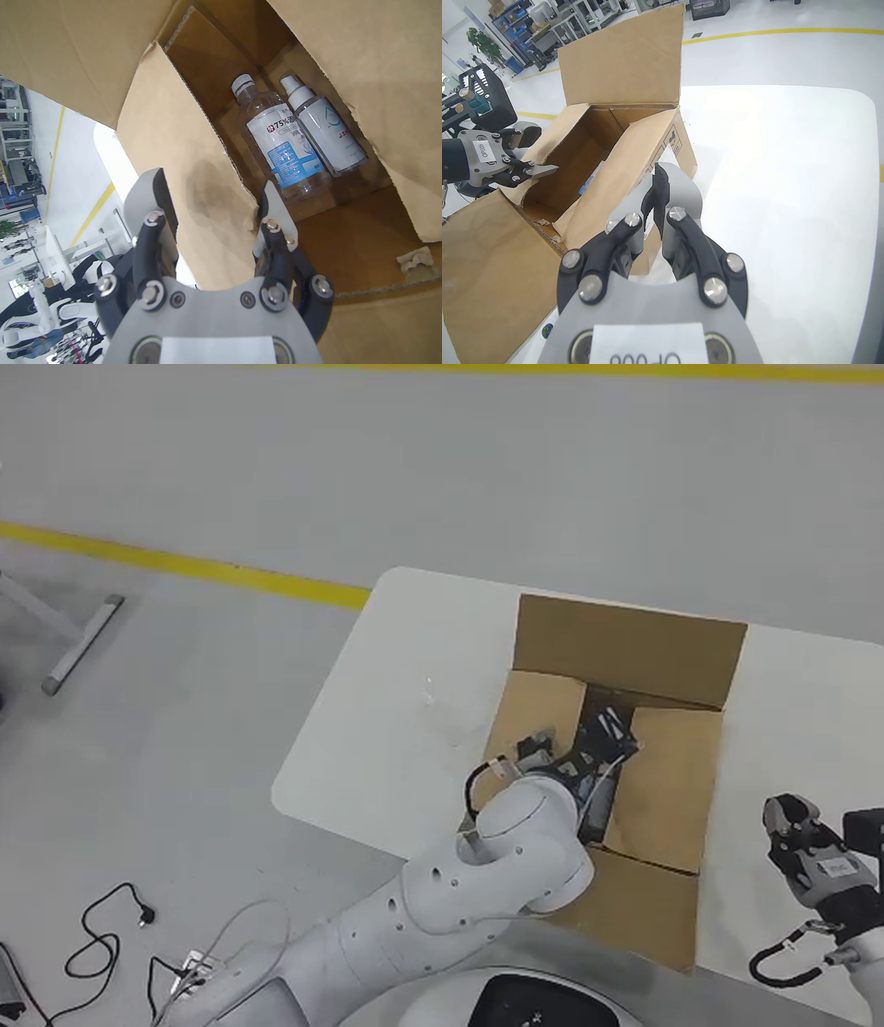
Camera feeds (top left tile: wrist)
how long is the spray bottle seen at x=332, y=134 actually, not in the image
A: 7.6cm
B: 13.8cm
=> B
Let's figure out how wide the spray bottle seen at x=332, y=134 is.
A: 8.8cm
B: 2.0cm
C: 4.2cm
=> C
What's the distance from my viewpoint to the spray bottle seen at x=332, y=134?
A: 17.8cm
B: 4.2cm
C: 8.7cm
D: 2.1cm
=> A
